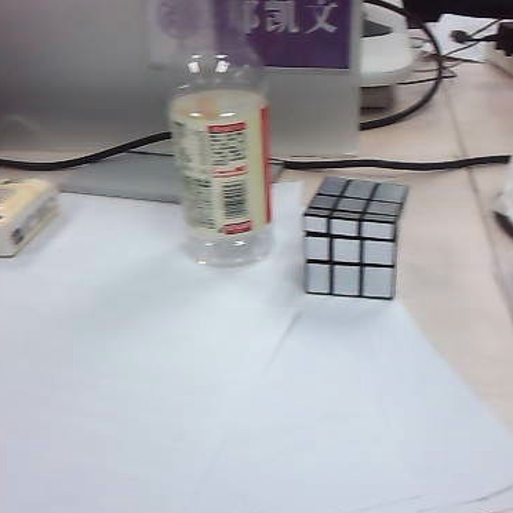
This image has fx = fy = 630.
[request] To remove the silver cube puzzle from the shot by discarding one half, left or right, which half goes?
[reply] right
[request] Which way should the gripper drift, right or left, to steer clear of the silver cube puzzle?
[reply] left
